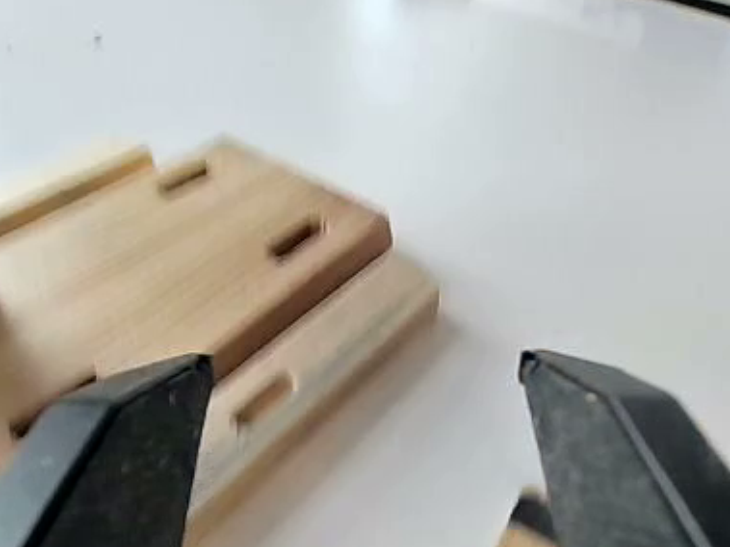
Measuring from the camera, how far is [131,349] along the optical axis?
227mm

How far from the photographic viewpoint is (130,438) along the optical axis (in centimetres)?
7.3

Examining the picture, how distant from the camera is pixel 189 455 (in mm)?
92

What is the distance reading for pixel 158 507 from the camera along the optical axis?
79mm

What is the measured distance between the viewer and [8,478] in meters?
0.062

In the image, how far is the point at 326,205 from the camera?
0.968 ft

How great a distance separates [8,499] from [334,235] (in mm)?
222

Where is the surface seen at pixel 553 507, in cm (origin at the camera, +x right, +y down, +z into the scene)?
(2.9, 3.6, 8.6)

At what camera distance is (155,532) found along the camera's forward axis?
0.253 feet

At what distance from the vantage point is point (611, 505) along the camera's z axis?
0.218 ft

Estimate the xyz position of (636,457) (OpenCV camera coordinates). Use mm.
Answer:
(30, 20, 62)

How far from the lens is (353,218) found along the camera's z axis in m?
0.287

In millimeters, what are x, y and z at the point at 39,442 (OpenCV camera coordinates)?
(-37, 19, 67)
